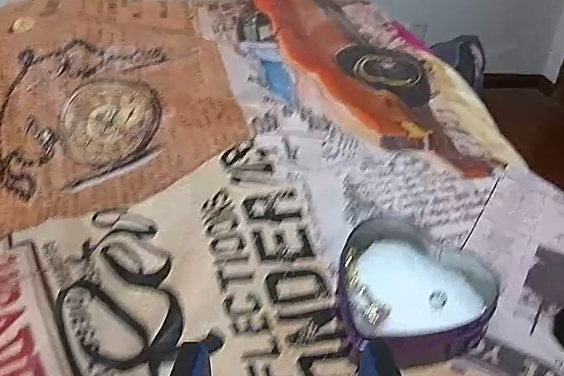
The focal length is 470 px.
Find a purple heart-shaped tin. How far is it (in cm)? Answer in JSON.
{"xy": [417, 294], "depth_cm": 26.5}
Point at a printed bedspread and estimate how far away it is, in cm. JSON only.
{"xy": [150, 236], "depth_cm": 34.0}
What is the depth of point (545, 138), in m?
1.708
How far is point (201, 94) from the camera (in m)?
0.517
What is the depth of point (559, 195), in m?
0.378
